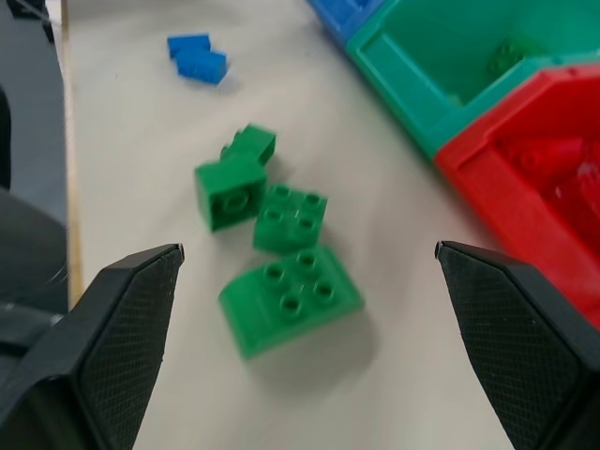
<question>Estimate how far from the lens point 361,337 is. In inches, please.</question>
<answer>6.6 inches</answer>
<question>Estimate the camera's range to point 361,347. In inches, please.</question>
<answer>6.5 inches</answer>
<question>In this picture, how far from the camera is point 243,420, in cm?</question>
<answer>14.2 centimeters</answer>
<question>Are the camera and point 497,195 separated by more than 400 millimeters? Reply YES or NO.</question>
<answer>NO</answer>
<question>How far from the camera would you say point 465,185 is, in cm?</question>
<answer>19.8 centimeters</answer>
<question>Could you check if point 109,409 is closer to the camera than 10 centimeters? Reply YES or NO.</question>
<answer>YES</answer>
